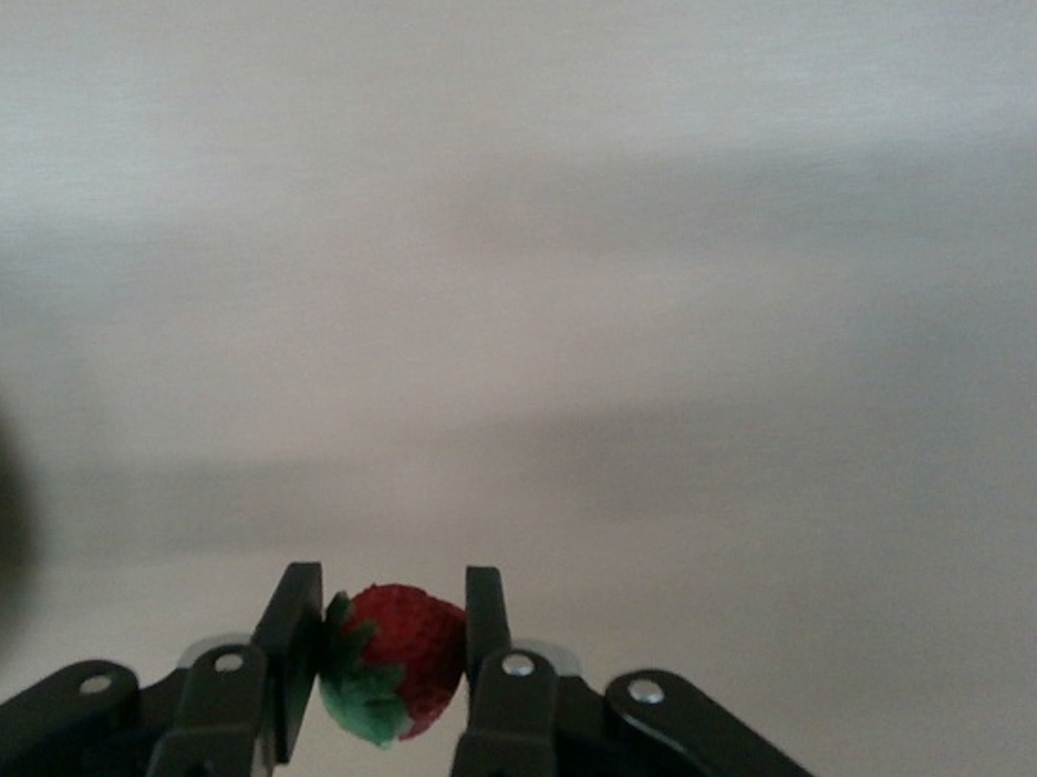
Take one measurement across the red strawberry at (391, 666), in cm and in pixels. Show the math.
Physical size: about 2.9 cm
Endpoints: (378, 746), (406, 587)
Apparent size = sqrt((406 - 378)^2 + (746 - 587)^2) = 161 px
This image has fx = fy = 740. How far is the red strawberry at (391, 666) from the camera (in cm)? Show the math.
Depth = focal length * physical size / apparent size = 740 * 2.9 / 161 = 13.3 cm
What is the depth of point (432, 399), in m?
0.249
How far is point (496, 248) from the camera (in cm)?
23.7
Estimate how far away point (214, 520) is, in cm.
25.8
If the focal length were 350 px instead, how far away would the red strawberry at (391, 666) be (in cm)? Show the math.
Depth = focal length * physical size / apparent size = 350 * 2.9 / 161 = 6.3 cm
